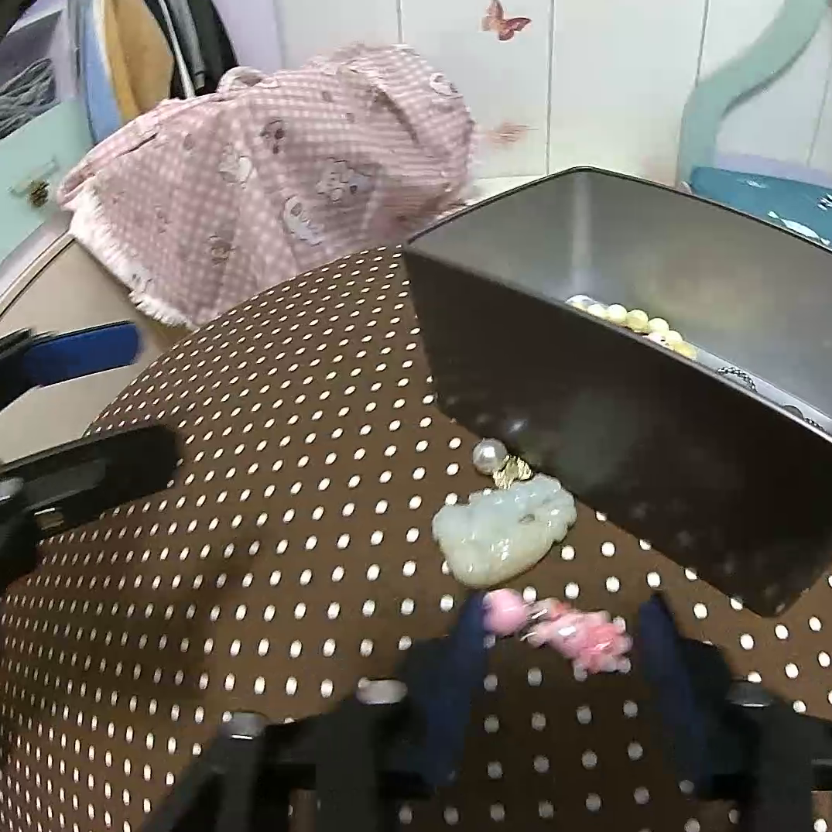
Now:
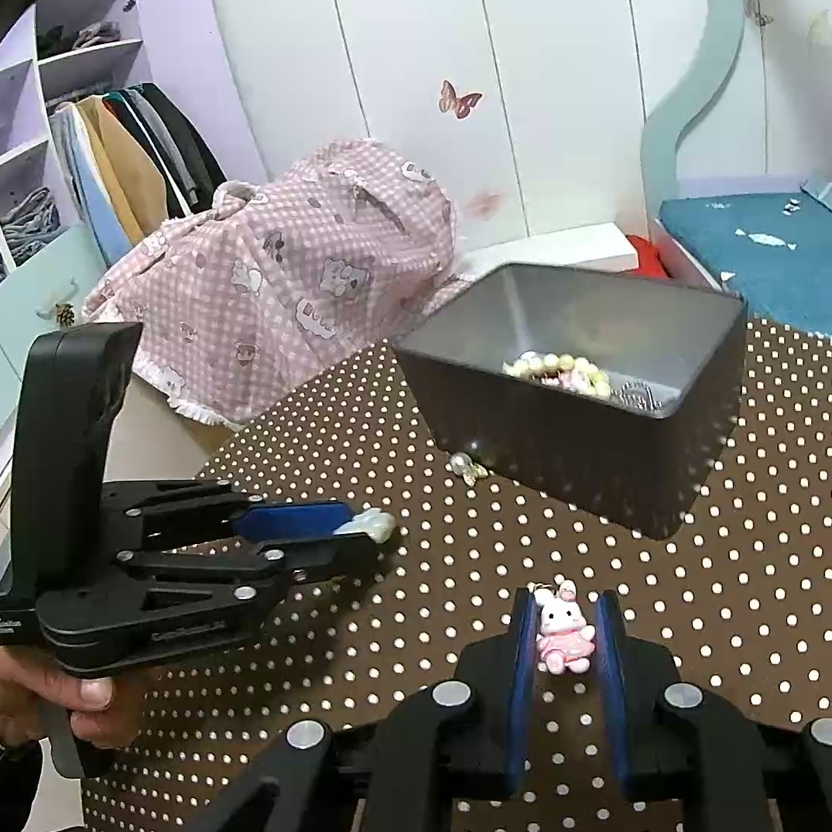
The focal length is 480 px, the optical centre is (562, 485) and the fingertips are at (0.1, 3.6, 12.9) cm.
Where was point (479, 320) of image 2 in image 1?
[528, 236]
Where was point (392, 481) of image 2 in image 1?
[369, 420]
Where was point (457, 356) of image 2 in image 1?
[498, 273]
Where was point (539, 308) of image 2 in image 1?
[608, 237]
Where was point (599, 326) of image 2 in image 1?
[679, 282]
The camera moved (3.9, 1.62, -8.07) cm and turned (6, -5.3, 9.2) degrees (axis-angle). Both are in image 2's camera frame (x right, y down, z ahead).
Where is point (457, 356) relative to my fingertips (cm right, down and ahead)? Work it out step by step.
In image 1: (498, 273)
Lens distortion: large, but it has little effect on this depth
With the camera's turn undone = (498, 273) rotated by (-6, 5.3, -9.2) degrees = (517, 341)
Parallax in x = 517 - 457 = 60 px
Pixels from centre = 517 - 562 = -45 px
Depth = (focal length · move right - pixels from centre · move ahead) / parallax = (480 · 3.9 - (-45) · (-8.07)) / 60 = (1872 - 363.15) / 60 = 1508.85 / 60 = 25.1 cm
Right of the camera ≈ -5.8 cm
Down from the camera ≈ -7.1 cm
From the fingertips = (right, down, depth) - fingertips = (-5.8, -7.1, 25.1) - (0.1, 3.6, 12.9) = (-5.9, -10.7, 12.2) cm
Between the fingers? no
